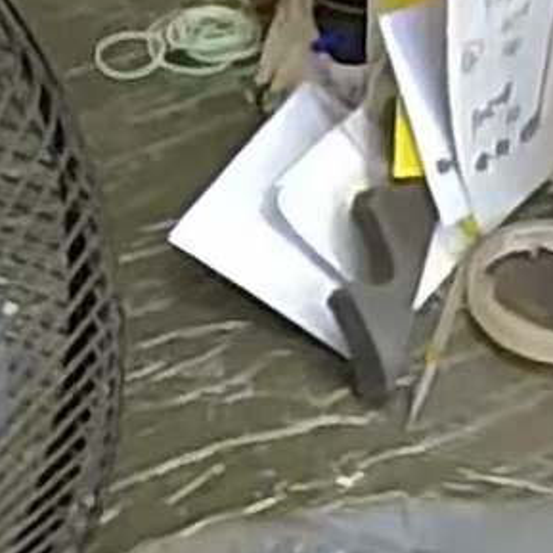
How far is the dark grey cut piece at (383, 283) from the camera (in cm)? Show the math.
Endpoints: (409, 183), (367, 402)
Real size: about 10.3 cm
Apparent size = sqrt((409 - 367)^2 + (402 - 183)^2) = 223 px
Focal length: about 1430 px
Distance = focal length * real size / apparent size = 1430 * 10.3 / 223 = 66.0 cm
